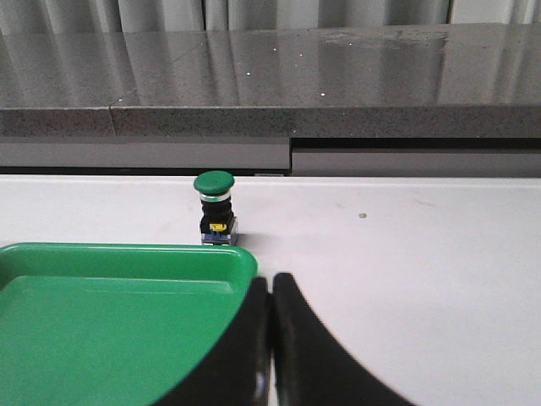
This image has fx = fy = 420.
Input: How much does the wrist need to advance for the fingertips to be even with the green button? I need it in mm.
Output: 265
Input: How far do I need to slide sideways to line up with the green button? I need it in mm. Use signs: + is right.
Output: -54
